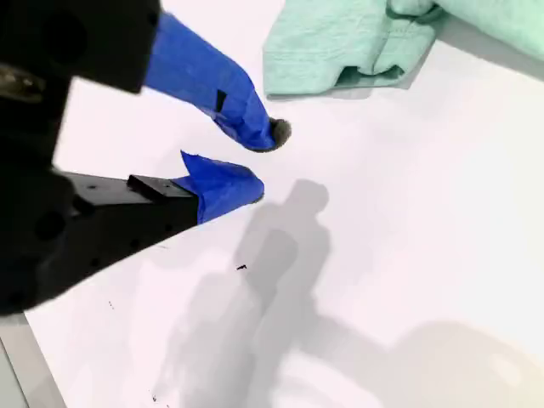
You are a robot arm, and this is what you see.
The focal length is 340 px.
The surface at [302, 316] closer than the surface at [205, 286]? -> Yes.
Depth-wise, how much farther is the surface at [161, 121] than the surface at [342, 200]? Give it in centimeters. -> 6.3
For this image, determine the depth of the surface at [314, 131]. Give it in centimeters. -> 11.0
